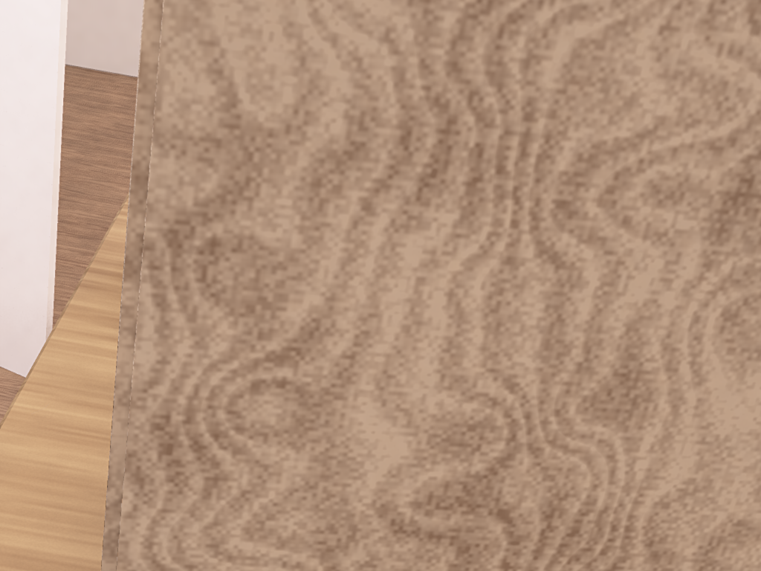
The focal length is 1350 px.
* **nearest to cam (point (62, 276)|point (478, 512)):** point (478, 512)
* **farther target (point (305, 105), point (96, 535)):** point (96, 535)
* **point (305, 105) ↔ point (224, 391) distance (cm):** 6.9
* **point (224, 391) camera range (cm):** 29.7
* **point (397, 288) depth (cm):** 28.9
